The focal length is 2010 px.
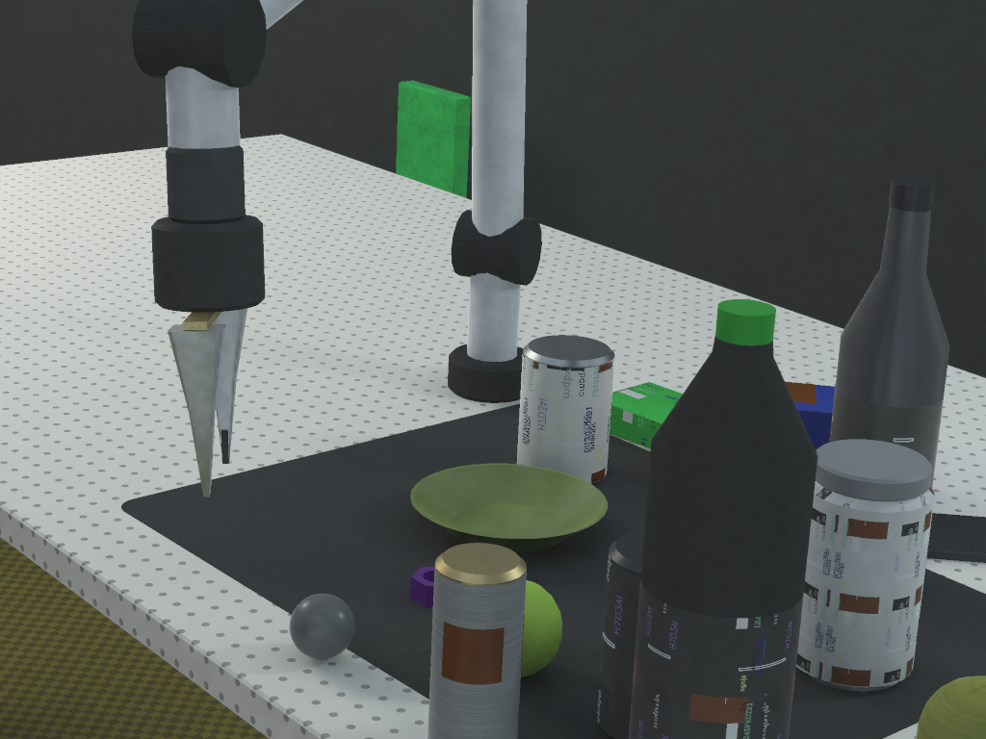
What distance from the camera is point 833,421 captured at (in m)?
1.435

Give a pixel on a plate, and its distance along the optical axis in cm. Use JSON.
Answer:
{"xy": [508, 504], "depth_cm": 157.7}

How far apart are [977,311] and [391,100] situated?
1.336 metres

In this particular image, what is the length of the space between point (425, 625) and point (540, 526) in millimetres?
191

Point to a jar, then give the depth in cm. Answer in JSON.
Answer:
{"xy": [865, 564], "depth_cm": 127.9}

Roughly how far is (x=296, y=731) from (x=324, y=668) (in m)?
0.071

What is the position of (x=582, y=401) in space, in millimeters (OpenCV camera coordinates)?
(71, 26, 1596)

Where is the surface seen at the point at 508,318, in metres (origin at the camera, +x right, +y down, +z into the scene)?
(0.014, -0.046, 1.807)

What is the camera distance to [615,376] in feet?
6.238

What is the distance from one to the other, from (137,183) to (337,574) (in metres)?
1.204

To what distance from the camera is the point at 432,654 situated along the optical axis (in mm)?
1171

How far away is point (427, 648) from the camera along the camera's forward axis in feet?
4.408

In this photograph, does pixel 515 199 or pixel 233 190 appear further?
pixel 515 199

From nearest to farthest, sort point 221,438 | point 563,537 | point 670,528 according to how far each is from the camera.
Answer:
point 670,528 < point 221,438 < point 563,537

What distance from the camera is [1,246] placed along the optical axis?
2.230 metres

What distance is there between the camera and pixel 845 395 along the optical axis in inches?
55.65

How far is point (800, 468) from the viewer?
3.405 feet

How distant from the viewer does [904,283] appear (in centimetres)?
138.7

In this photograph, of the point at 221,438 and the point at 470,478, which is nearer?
the point at 221,438
